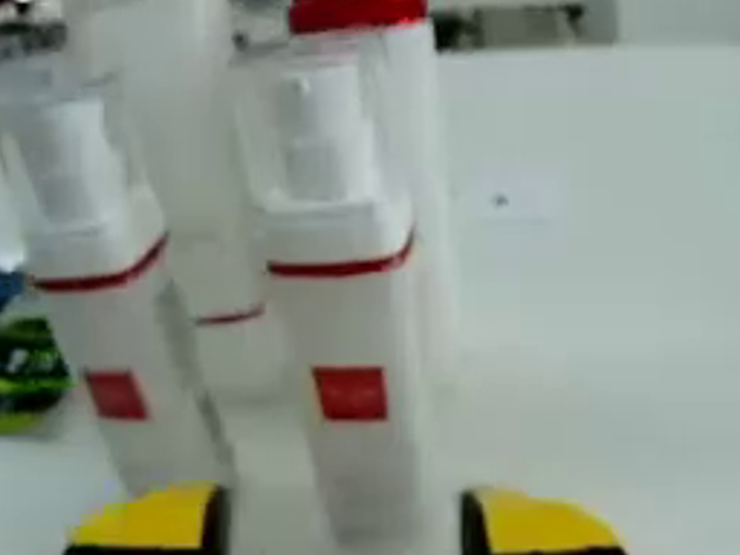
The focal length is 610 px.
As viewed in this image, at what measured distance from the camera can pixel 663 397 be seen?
7.72 inches

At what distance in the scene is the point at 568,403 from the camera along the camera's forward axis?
0.662ft

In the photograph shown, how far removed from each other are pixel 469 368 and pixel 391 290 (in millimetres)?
118

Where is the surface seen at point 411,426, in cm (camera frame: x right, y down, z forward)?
(0.9, 3.4, 13.5)

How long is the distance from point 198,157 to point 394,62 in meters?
0.063

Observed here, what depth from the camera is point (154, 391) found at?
0.443ft

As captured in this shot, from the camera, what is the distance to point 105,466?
0.193m

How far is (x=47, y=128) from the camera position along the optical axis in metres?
0.113

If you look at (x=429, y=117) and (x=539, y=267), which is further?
(x=539, y=267)

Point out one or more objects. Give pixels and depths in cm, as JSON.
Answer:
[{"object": "red-banded bottle", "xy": [359, 24], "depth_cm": 14.5}, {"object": "tube", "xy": [157, 53], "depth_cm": 15.7}]

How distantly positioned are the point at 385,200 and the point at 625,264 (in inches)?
8.06

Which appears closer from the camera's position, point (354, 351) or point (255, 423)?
point (354, 351)

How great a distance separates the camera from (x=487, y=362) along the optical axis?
0.228m

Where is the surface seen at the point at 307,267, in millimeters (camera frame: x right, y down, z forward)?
(-12, -2, 114)

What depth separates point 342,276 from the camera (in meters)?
0.115

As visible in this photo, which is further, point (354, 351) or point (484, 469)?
point (484, 469)

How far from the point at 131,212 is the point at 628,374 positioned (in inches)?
6.94

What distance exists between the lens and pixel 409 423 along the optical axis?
13.4 cm
